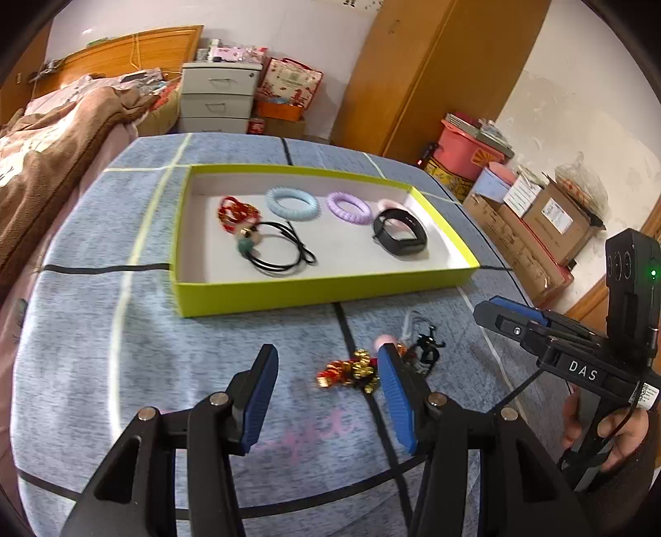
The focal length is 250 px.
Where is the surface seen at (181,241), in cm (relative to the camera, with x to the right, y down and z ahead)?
(-10.0, -3.0, 15.3)

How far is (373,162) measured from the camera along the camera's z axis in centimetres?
40.5

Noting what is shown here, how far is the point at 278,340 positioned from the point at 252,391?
77mm

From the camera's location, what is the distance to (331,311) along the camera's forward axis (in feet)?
0.60

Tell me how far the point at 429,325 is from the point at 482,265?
176 mm

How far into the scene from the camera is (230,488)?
4.5cm

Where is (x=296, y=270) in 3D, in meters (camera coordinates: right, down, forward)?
(-0.024, -0.011, 0.194)

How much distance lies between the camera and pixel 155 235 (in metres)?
0.17

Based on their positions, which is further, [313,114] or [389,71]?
[313,114]

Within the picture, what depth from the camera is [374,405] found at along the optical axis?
5.70 inches

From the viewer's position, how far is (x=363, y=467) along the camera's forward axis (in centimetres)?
11.6

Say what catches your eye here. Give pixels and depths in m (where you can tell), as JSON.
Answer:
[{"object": "red-gold ornament", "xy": [351, 370], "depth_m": 0.146}, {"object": "green bead", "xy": [246, 246], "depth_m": 0.183}, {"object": "yellow-green tray", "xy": [322, 295], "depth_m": 0.173}, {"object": "pink bucket", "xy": [467, 151], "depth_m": 0.871}, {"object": "black clip", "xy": [426, 351], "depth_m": 0.163}, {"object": "blue coil ring", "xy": [292, 203]}]

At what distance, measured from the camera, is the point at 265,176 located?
23.9cm

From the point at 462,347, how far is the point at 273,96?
1.63 m

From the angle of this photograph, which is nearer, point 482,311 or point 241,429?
point 241,429

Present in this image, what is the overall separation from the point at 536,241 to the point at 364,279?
89.9 cm

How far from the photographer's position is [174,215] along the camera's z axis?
0.20 metres

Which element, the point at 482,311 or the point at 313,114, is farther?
the point at 313,114
